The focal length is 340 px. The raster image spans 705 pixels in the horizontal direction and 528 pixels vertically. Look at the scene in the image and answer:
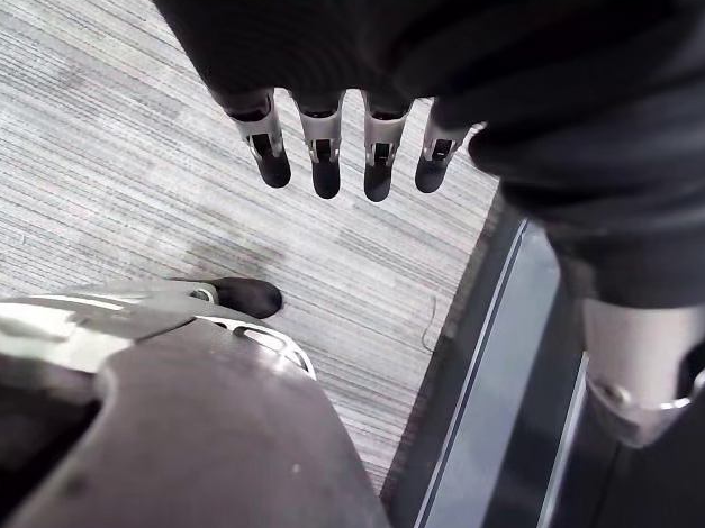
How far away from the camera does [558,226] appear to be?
0.066 metres

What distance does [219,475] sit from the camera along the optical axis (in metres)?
0.077

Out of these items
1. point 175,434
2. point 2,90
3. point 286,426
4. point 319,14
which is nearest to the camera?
point 319,14

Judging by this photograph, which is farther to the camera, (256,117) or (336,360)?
(336,360)

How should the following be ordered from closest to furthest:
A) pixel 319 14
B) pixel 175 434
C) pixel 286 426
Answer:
pixel 319 14, pixel 175 434, pixel 286 426

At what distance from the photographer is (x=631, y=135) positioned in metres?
0.048

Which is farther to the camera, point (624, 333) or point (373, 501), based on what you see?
point (373, 501)

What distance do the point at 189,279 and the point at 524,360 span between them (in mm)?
554

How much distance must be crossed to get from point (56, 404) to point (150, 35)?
0.659m

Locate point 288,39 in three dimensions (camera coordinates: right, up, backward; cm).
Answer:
(-1.3, 4.5, -7.0)

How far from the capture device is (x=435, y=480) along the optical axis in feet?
1.740

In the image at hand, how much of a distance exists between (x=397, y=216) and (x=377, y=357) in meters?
0.261

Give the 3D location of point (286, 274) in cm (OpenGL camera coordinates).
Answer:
(-11.1, -1.8, -58.2)

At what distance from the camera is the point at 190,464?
7.8cm

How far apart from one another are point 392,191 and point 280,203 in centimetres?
20.5

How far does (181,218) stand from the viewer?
0.555m

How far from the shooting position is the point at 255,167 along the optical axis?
582mm

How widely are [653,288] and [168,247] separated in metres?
0.597

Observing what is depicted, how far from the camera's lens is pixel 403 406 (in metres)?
0.614

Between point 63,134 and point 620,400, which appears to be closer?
point 620,400

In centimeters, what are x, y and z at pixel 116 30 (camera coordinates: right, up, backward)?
(-36.1, 35.7, -54.7)

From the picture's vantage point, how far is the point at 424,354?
2.065 feet

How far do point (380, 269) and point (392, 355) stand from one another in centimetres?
15.9
